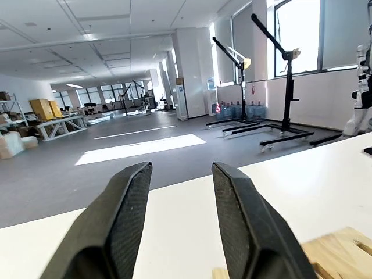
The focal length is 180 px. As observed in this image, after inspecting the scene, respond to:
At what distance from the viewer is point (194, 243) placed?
1.123 ft

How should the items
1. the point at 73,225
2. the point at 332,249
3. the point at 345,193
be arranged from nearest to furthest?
1. the point at 73,225
2. the point at 332,249
3. the point at 345,193

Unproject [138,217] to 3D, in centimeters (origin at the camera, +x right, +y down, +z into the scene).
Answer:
(-2.0, 2.8, 7.6)

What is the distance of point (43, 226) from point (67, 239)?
0.548 meters

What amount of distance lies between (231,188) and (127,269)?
0.049m

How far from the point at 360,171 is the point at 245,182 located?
2.034ft

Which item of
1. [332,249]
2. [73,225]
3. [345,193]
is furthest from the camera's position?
[345,193]

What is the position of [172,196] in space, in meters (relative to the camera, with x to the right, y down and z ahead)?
(-0.039, 0.125, 0.502)

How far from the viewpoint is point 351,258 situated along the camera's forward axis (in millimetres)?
243

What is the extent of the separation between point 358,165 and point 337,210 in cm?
25.9

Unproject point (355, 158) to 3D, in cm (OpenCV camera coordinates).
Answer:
(53.2, 2.1, 55.2)

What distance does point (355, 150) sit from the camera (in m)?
0.607

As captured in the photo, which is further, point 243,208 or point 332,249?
point 332,249

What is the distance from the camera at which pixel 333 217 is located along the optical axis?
1.150 feet

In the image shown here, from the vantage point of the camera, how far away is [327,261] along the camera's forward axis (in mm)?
247

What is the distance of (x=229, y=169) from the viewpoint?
3.22 inches

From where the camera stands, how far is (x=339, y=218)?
347 mm

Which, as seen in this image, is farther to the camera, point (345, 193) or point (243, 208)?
point (345, 193)

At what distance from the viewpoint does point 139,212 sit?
0.077 meters

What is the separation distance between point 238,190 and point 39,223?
0.599 metres

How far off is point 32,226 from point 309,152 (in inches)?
34.80

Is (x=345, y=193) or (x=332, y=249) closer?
(x=332, y=249)

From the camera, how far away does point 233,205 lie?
0.066 metres
